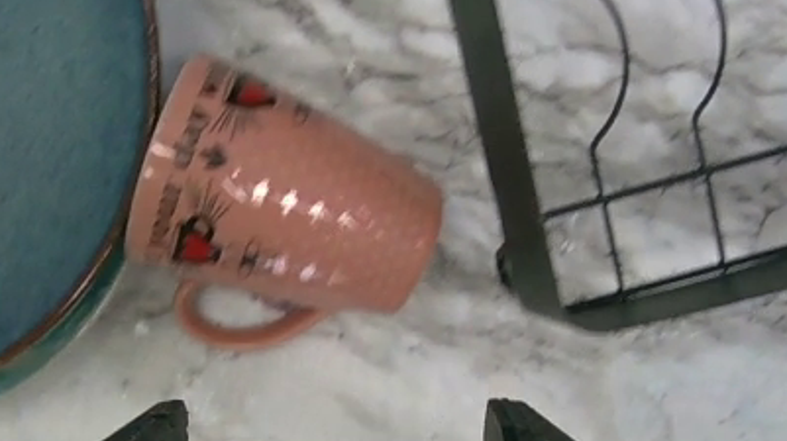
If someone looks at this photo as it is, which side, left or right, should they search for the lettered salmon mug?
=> Left.
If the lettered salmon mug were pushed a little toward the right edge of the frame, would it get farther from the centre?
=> No.
